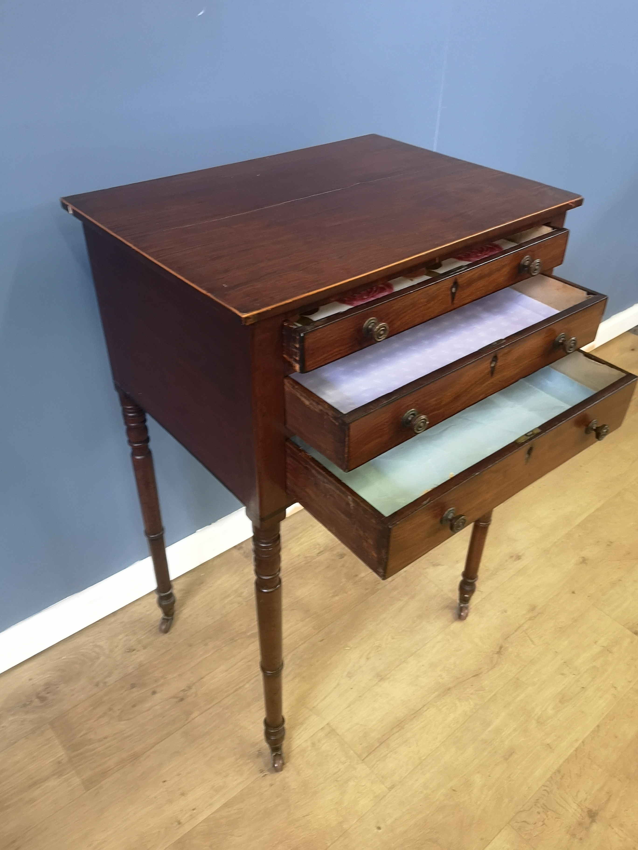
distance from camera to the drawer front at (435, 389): 46 inches
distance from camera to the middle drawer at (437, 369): 47 inches
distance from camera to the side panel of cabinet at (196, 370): 47 inches
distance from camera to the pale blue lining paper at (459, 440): 53 inches
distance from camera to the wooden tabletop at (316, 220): 49 inches
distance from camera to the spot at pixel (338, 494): 45 inches
